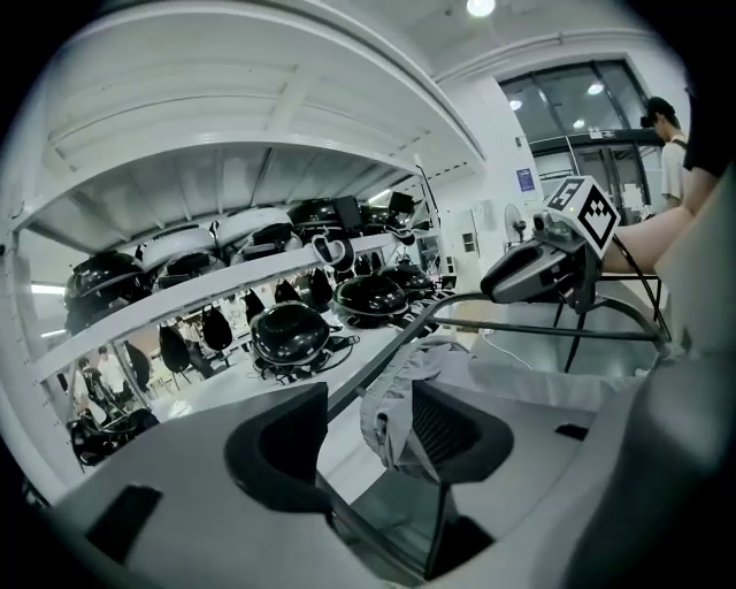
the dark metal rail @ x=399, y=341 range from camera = 31 cm
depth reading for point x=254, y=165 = 52 cm
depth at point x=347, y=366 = 62 cm
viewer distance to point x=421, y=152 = 241 cm
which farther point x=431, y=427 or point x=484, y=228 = point x=484, y=228
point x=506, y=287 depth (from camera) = 17 cm
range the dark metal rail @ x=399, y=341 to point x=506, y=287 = 19 cm
